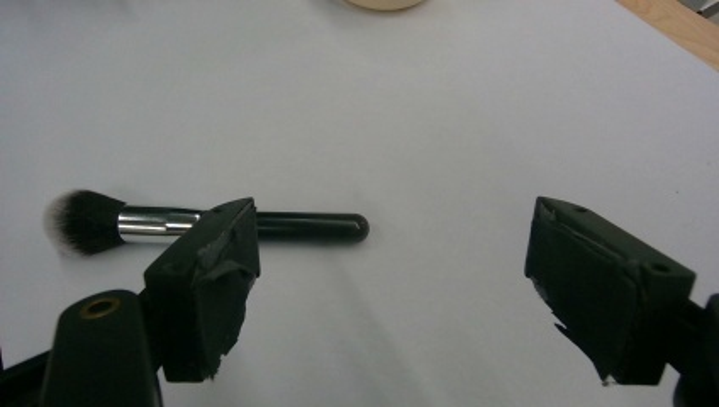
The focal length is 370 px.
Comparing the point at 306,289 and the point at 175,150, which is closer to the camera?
the point at 306,289

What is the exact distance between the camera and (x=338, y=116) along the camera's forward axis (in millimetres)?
256

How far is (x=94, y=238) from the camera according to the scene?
0.189 meters

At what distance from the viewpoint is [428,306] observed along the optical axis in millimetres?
194

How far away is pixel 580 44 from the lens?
11.87 inches

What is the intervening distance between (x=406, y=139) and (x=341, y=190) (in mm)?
58

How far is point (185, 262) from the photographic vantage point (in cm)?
6.8

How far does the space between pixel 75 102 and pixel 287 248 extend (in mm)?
186

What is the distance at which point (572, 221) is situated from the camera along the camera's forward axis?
81mm

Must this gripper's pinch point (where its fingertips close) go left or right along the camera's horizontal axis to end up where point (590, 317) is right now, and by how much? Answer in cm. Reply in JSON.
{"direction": "right", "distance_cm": 3.9}

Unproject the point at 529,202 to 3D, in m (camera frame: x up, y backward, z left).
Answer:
(0.000, -0.226, -0.105)

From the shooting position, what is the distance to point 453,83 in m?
0.274

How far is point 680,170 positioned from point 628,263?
0.242 metres

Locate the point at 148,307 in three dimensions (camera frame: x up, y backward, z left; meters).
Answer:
(-0.019, -0.067, 0.039)

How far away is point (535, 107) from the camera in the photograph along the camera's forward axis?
265mm

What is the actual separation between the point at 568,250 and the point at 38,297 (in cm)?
24.0

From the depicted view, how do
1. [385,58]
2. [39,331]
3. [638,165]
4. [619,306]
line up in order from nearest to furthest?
[619,306], [39,331], [638,165], [385,58]

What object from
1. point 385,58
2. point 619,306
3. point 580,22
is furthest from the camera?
point 580,22

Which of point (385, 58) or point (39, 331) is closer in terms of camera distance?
point (39, 331)

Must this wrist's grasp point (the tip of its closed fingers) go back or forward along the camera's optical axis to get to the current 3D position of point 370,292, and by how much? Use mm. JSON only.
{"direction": "forward", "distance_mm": 84}

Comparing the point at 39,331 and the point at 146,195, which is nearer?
the point at 39,331

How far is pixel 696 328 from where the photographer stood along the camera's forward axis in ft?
0.206

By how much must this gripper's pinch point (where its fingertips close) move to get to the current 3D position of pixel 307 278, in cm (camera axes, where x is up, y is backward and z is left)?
(-3.4, -8.7, 3.6)

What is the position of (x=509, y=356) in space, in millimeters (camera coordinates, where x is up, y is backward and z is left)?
(-77, -183, -75)

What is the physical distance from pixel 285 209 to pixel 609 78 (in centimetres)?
26.5

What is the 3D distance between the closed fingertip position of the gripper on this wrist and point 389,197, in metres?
0.114

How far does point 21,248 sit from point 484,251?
0.256 metres
